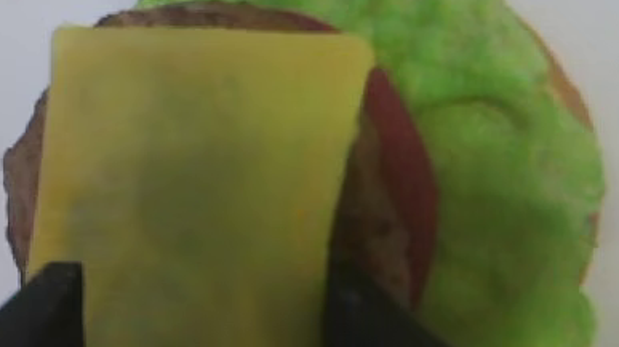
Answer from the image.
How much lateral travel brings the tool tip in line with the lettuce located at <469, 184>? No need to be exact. About 2 inches right.
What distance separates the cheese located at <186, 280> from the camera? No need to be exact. The depth is 5 inches.
